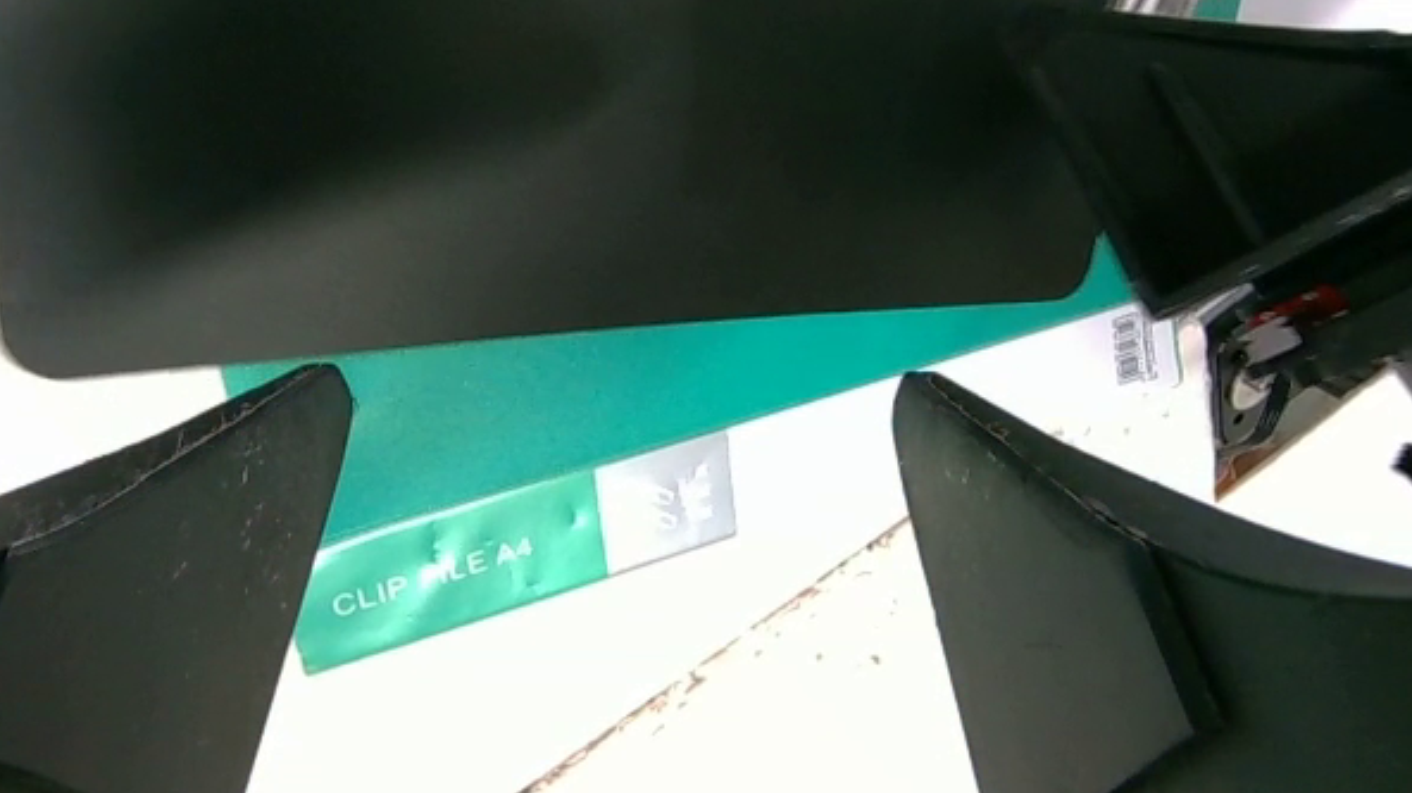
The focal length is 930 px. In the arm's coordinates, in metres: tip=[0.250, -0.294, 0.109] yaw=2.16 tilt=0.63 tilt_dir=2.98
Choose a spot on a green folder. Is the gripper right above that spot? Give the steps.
Green folder: at (460, 420)
Where the gripper would land: (479, 220)
Gap right in the picture ≈ -0.009 m
Gap up in the picture ≈ -0.053 m
Picture right, in the arm's axes = (cos(yaw), sin(yaw)) = (cos(2.16), sin(2.16)) = (-0.556, 0.831)
Picture up, in the arm's axes = (-sin(yaw), cos(yaw)) = (-0.831, -0.556)
Move = gap right × picture right + gap up × picture up = -0.009 × (-0.556, 0.831) + (-0.053) × (-0.831, -0.556) = (0.049, 0.022) m
Target = tip + move = (0.250, -0.294) + (0.049, 0.022) = (0.299, -0.272) m
Length of the move = √(0.049² + 0.022²) = 0.054 m
Lined up (within 0.02 m)? 0.054 ≥ 0.02, so no
